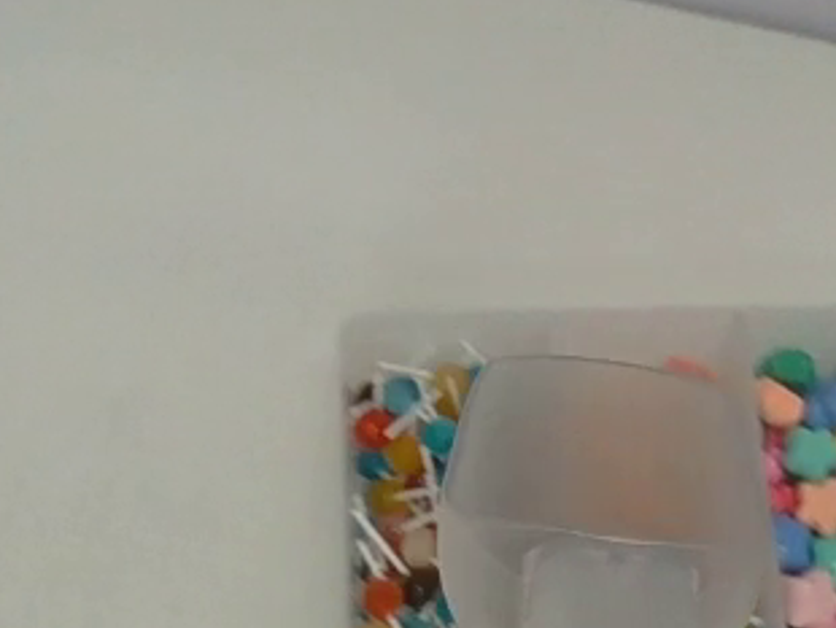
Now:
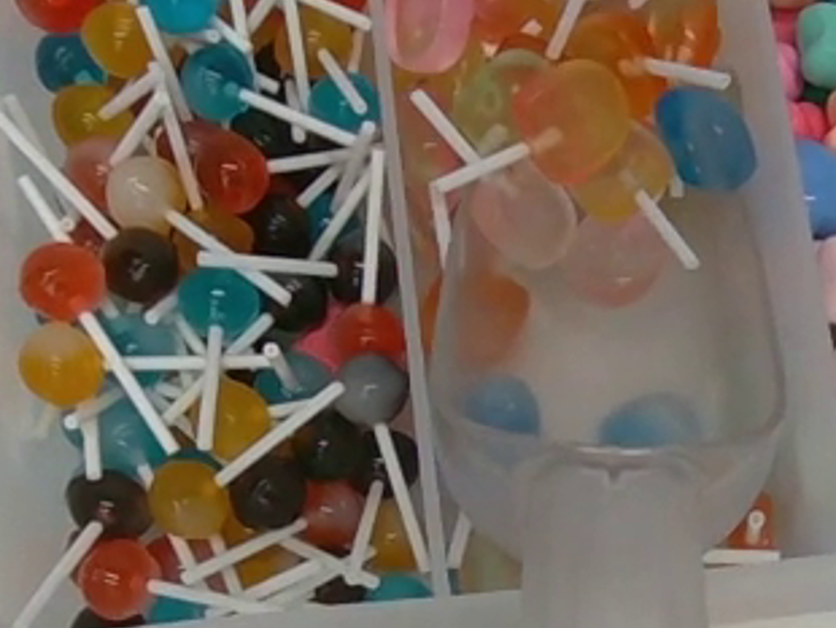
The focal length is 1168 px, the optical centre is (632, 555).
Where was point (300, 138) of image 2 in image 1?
hidden
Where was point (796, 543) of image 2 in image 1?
out of view
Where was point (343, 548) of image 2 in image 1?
out of view
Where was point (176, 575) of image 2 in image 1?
out of view
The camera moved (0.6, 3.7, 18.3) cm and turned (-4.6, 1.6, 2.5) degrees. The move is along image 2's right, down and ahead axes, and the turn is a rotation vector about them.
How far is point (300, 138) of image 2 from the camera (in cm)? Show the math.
Same point in image 1: hidden, so can't triangulate
Depth ~ 23.1 cm
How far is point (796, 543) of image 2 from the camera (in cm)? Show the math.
Same point in image 1: out of view, so can't triangulate
Depth ~ 22.4 cm
